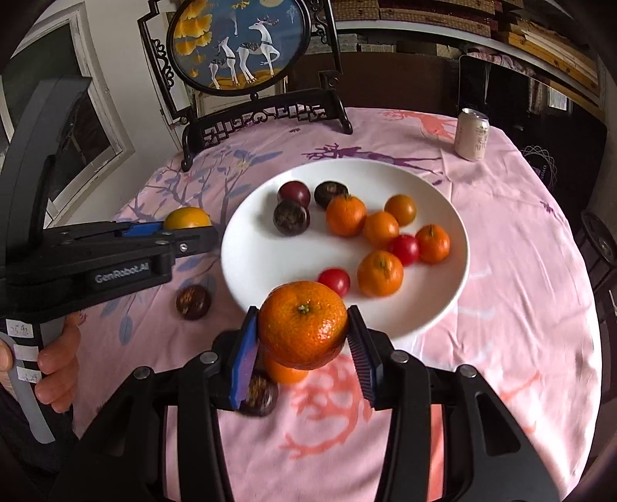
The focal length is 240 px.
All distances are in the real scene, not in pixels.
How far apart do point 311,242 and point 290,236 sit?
2.6 centimetres

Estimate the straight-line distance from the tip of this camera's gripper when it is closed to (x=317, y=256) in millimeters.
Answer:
122

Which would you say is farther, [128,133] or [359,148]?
[128,133]

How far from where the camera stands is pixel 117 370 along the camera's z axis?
0.189 metres

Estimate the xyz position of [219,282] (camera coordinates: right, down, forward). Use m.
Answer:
(-0.096, 0.034, 0.252)

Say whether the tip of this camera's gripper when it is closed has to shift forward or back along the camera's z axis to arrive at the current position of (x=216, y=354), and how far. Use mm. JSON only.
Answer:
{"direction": "back", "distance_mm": 54}

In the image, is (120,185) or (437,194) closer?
(437,194)

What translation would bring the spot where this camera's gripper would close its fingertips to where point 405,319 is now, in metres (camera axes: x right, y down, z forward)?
(0.081, 0.019, 0.048)

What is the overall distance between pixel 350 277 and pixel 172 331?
198 mm

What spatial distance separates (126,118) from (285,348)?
1487 mm

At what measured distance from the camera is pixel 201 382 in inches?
2.37

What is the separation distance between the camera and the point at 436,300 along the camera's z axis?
17.5 cm

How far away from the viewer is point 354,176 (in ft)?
0.997

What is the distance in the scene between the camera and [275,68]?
1.287 feet

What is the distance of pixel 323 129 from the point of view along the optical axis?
47.2 cm

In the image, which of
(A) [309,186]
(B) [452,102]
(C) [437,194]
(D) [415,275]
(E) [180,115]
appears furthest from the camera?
(B) [452,102]

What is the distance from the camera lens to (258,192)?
0.951ft

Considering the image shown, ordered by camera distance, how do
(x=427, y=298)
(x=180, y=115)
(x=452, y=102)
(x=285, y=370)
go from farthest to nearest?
(x=452, y=102) → (x=180, y=115) → (x=427, y=298) → (x=285, y=370)

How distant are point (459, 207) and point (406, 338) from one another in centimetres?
21.0

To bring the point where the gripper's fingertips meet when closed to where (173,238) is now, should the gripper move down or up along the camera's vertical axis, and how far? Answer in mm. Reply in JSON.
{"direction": "up", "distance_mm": 45}

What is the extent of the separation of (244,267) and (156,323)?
0.425 ft

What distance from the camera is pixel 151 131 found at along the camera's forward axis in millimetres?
1058

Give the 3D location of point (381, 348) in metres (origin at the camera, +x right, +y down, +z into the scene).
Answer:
(0.029, 0.036, 0.082)

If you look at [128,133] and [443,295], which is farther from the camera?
[128,133]

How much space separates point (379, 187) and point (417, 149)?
0.555ft

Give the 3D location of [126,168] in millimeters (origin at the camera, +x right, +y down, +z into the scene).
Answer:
(-984, -461, 971)

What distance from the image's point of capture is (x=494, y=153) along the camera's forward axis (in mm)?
342
